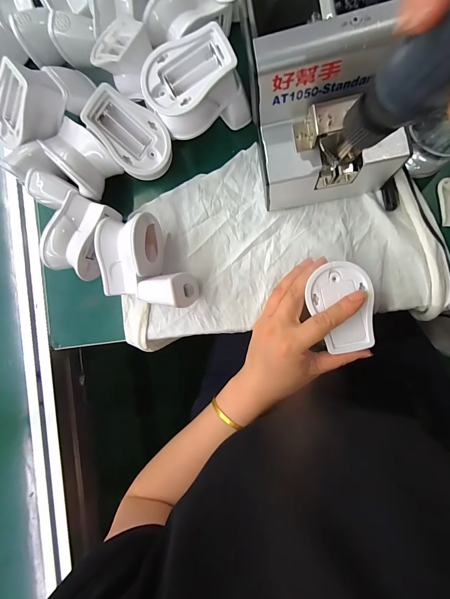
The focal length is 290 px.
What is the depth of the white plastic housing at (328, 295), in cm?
28.7
